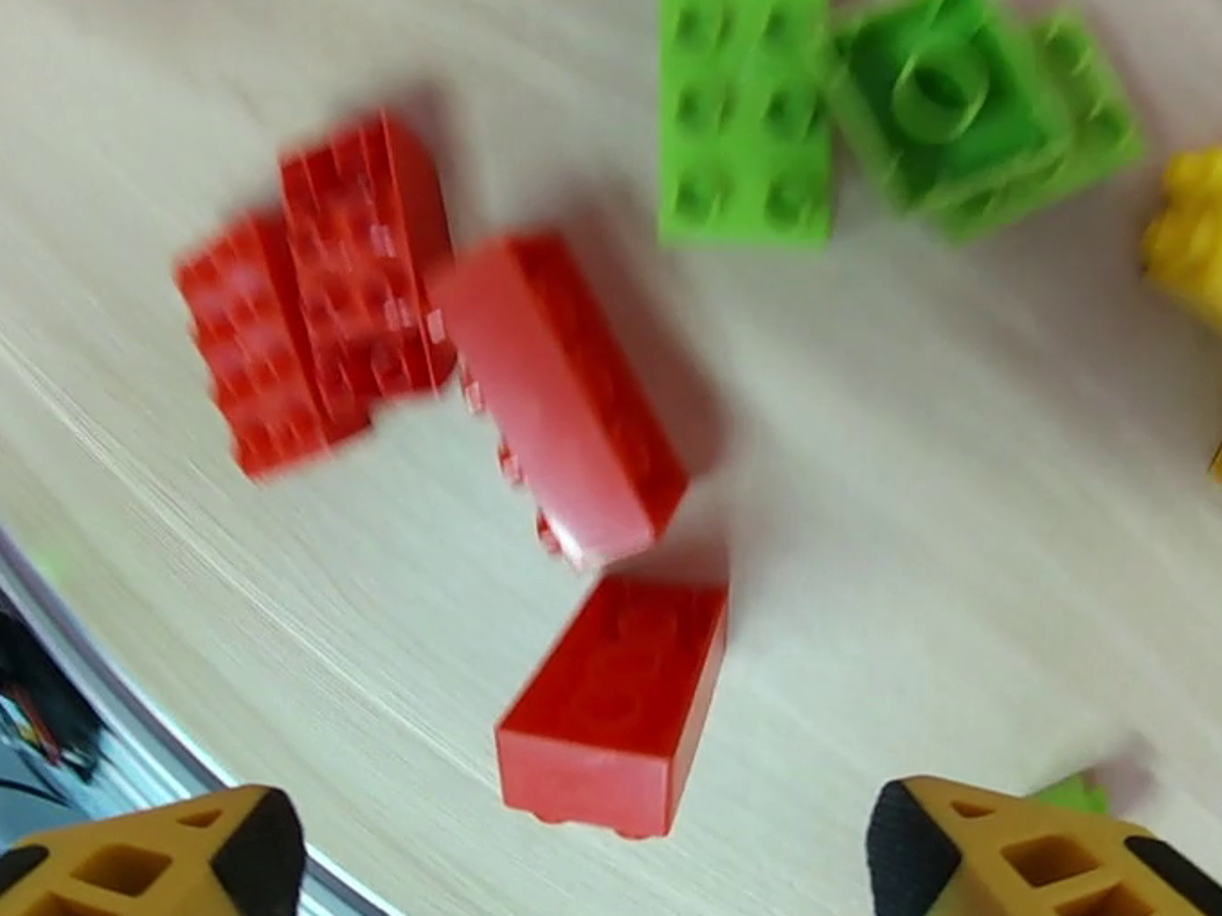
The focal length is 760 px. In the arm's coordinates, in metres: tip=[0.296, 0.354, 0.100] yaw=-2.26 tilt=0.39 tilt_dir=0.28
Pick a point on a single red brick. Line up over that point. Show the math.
Single red brick: at (616, 702)
Where the gripper would land: (670, 674)
Offset right in the image ≈ -0.008 m
Offset up in the image ≈ -0.004 m
Image right, in the arm's axes = (cos(yaw), sin(yaw)) = (cos(-2.26), sin(-2.26)) = (-0.636, -0.772)
Image up, in the arm's axes = (-sin(yaw), cos(yaw)) = (0.772, -0.636)
Move = offset right × image right + offset up × image up = -0.008 × (-0.636, -0.772) + (-0.004) × (0.772, -0.636) = (0.002, 0.009) m
New position = tip + move = (0.296, 0.354) + (0.002, 0.009) = (0.298, 0.363) m
Distance to move = √(0.002² + 0.009²) = 0.009 m
Lined up before moving (within 0.02 m)? 0.009 < 0.02, so yes
